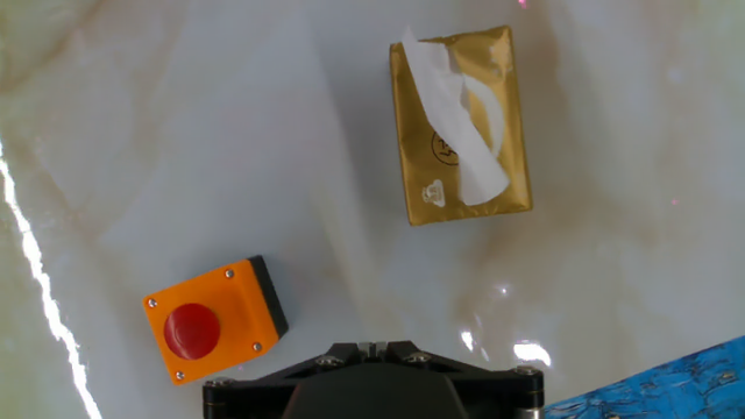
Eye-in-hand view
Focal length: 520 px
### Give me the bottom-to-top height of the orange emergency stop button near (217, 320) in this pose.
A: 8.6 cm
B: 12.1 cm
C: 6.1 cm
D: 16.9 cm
A

